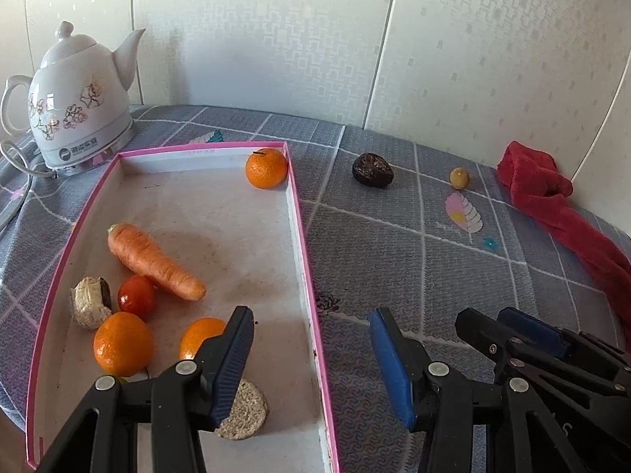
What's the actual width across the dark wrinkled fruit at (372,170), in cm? 4.4 centimetres.
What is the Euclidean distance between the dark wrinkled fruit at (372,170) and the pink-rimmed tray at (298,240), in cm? 12.5 centimetres.
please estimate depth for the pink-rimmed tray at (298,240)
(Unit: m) 0.199 metres.
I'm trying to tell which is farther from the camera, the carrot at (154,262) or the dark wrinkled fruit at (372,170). The dark wrinkled fruit.
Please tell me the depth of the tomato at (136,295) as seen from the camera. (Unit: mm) 156 millimetres.
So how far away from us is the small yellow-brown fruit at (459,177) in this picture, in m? 0.298 metres.
